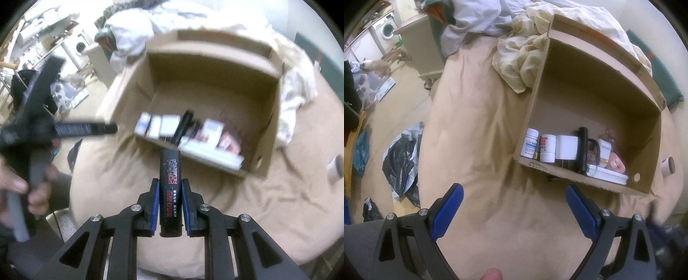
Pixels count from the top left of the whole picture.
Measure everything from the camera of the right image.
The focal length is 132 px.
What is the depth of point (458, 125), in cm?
23.5
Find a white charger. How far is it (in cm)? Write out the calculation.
Position in the image: (566, 147)
Opposite edges: (566, 160), (567, 135)
Apparent span = √((567 − 566)² + (160 − 135)²) = 25 px
Real span ≈ 4.3 cm
Depth = focal length × real span ÷ apparent span = 132 × 4.3 ÷ 25 = 22.7 cm
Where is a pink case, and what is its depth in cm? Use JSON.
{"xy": [617, 162], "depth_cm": 21.2}
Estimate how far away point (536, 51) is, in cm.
22.6
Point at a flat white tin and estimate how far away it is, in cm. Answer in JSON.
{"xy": [607, 173], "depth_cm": 20.0}
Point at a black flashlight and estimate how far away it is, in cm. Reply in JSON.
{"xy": [583, 151], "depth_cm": 21.3}
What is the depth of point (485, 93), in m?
0.262
